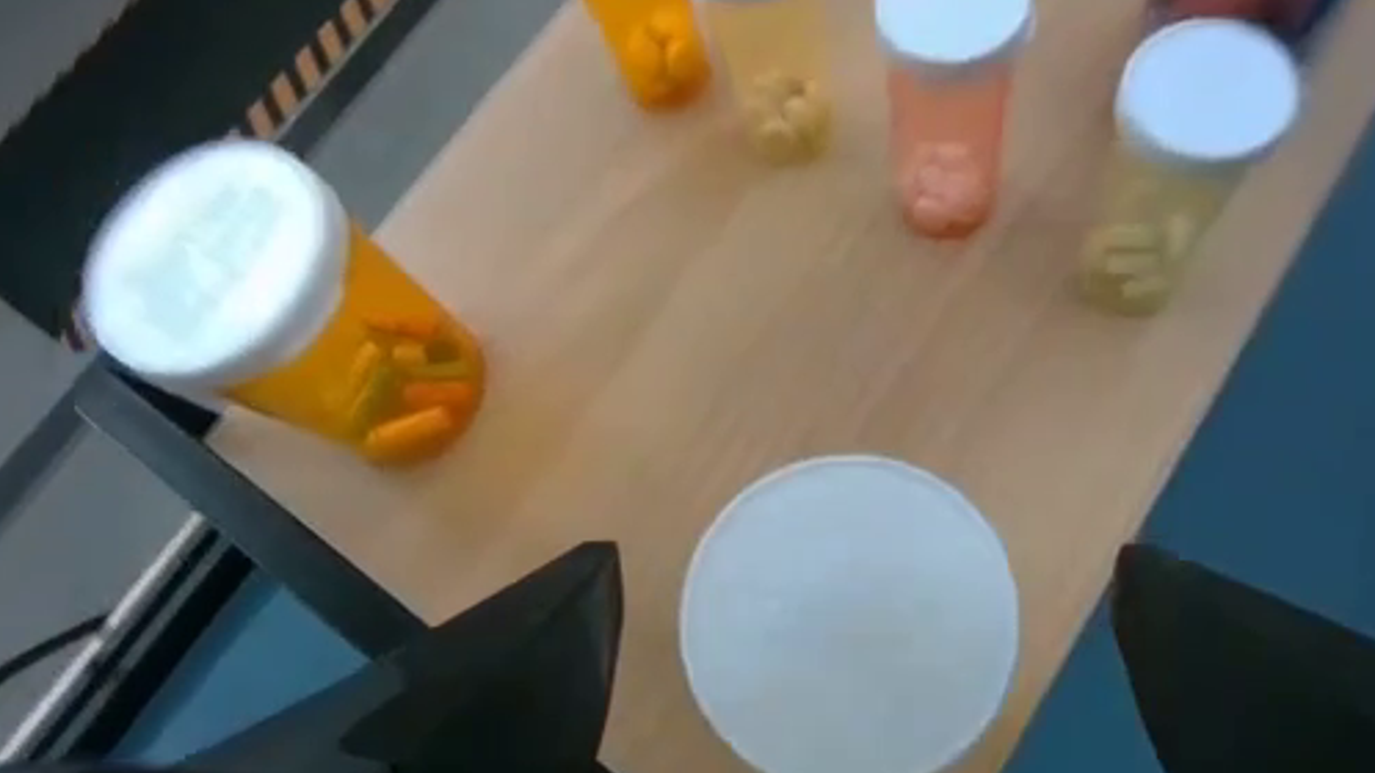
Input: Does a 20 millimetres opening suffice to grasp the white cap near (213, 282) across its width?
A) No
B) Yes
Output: A) No
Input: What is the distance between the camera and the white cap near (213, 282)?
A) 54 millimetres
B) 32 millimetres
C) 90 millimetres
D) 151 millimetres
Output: D) 151 millimetres
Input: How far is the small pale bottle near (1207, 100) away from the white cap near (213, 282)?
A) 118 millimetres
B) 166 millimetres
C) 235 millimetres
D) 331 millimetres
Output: B) 166 millimetres
